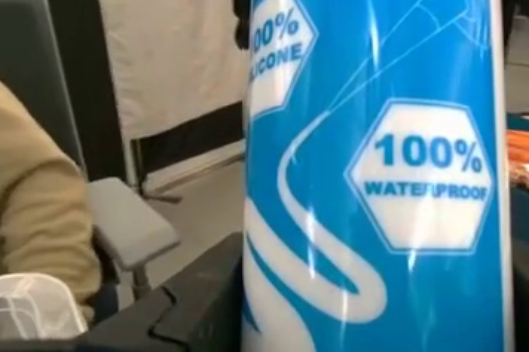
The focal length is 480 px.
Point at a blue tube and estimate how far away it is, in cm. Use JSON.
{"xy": [378, 346], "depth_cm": 6.5}
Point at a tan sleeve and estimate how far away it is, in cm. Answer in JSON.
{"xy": [11, 176], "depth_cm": 46.1}
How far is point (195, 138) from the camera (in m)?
2.524
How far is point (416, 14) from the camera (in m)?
0.073
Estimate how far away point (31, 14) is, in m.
0.684
